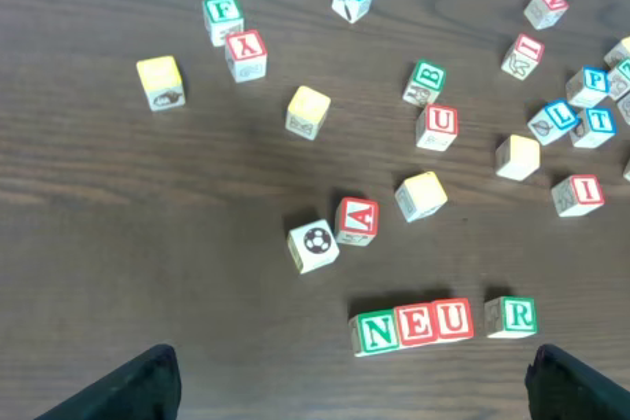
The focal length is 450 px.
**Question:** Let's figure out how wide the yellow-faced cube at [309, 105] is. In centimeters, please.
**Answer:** About 3.2 centimeters

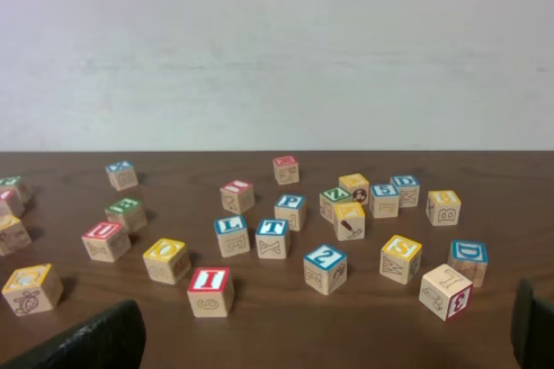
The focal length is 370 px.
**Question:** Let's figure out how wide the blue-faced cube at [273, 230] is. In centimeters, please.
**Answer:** About 3.4 centimeters

